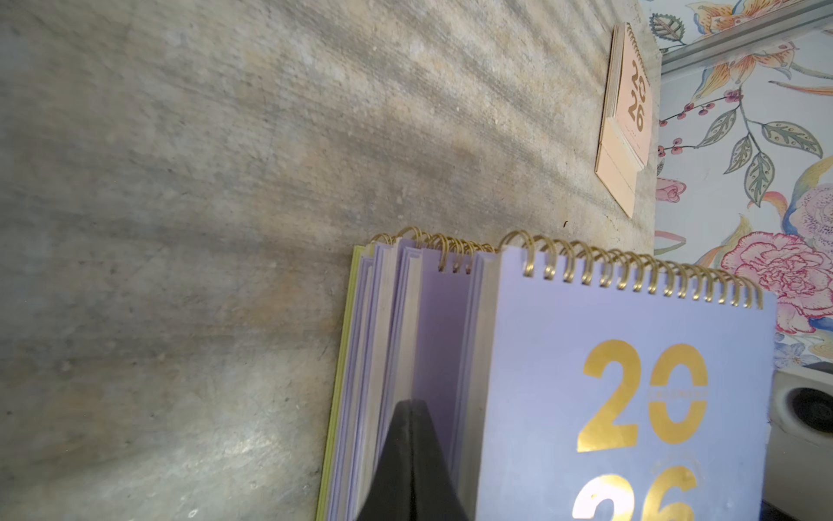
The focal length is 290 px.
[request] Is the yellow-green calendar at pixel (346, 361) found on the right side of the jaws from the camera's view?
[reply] No.
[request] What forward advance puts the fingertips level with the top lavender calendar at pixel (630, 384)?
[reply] That'd be 2.2 cm.
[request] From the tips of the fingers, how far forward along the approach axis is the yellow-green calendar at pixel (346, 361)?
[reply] Something like 4.1 cm.
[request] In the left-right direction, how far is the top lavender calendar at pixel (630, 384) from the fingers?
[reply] 9.0 cm to the right to line up with the top lavender calendar at pixel (630, 384).
